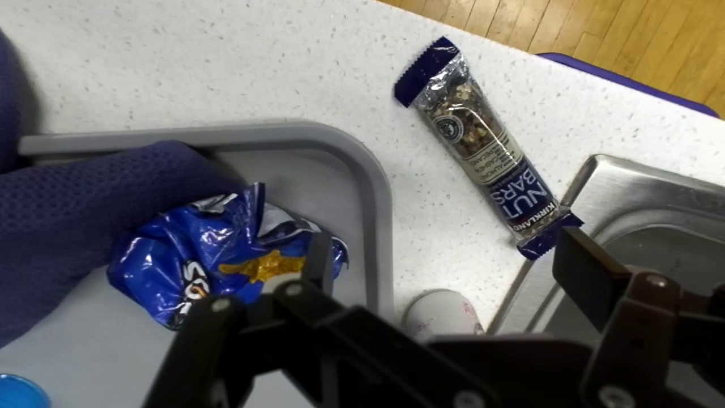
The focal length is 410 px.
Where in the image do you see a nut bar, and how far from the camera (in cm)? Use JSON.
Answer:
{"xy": [487, 152], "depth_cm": 25.8}

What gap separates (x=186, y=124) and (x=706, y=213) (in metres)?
0.37

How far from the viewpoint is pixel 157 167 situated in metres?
0.24

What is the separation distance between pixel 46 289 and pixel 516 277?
1.037 feet

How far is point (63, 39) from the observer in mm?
246

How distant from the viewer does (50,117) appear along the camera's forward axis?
264 mm

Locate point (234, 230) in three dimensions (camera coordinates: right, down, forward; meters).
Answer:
(-0.075, 0.018, 0.234)

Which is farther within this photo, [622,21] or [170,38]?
[622,21]

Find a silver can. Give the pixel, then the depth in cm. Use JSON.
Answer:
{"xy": [442, 314], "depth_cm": 29.4}

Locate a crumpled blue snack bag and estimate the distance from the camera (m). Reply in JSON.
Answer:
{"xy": [186, 250], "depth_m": 0.247}

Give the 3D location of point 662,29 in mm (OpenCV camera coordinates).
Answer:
(743, -426, 1037)

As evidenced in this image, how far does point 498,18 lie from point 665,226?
864mm

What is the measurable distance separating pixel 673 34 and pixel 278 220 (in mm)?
1218

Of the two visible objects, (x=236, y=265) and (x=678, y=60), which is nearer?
(x=236, y=265)

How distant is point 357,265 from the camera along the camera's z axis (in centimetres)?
31.1

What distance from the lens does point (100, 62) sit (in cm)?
25.2

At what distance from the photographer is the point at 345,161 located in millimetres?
272

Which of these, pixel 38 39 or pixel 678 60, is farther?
pixel 678 60

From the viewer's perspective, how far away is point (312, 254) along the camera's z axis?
13.7cm

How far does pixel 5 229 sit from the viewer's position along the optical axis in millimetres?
212
